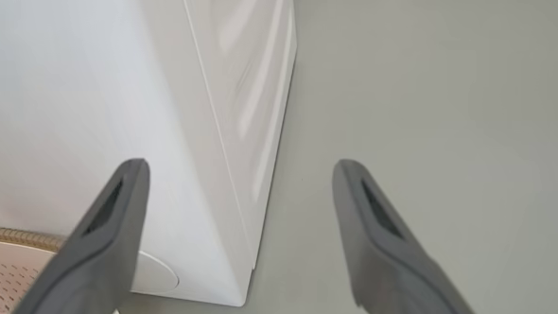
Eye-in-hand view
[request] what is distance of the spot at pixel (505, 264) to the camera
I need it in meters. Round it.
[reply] around 0.48 meters
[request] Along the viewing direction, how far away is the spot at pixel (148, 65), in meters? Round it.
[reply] around 0.22 meters
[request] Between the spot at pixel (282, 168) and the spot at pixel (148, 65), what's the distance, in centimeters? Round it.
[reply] around 36 centimeters
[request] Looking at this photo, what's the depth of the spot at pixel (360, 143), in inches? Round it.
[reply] around 23 inches
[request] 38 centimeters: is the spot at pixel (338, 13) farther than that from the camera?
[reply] yes
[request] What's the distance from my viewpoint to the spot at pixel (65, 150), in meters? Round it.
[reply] around 0.29 meters
